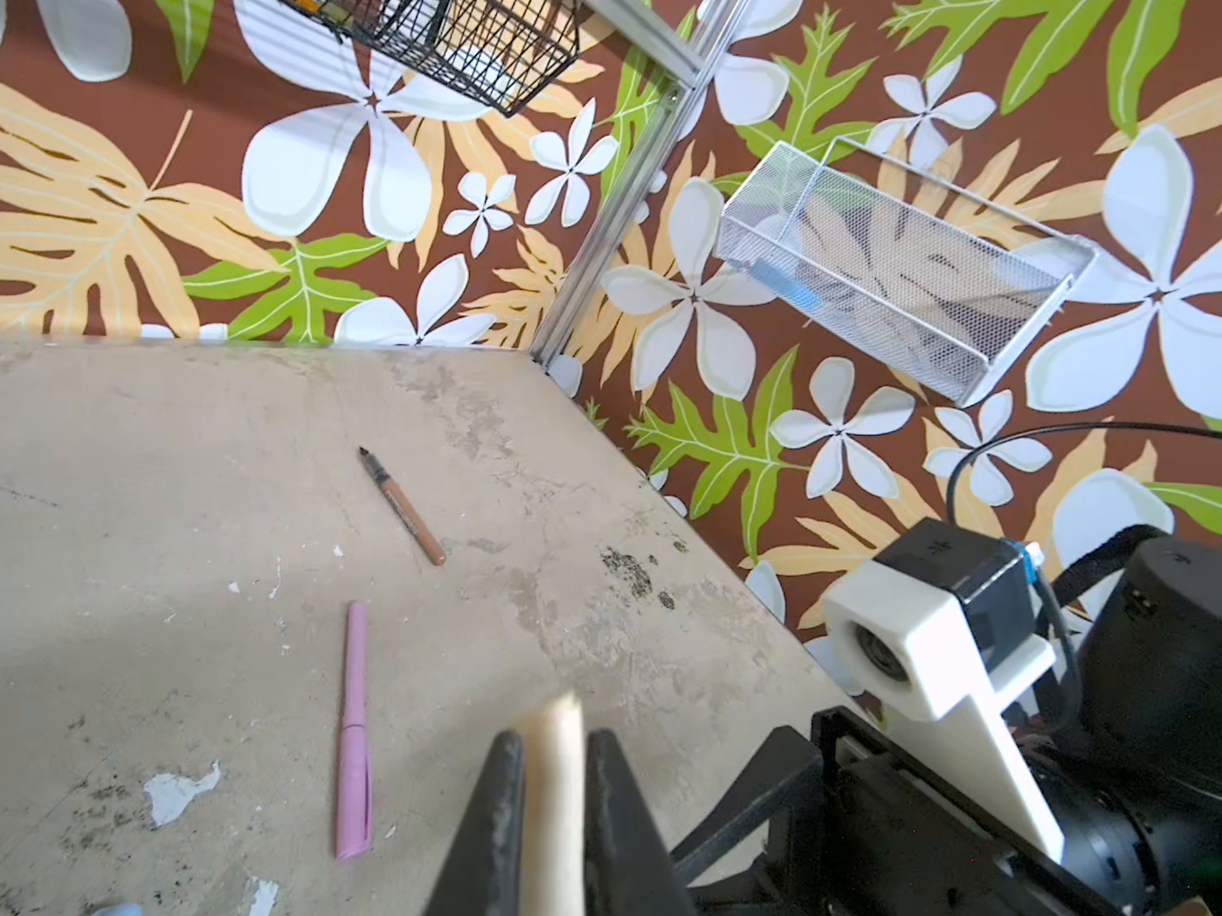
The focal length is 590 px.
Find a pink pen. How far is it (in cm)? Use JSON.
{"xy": [355, 751], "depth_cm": 30.7}
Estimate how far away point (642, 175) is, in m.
0.76
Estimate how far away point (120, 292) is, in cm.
46.9
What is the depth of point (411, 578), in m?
0.43
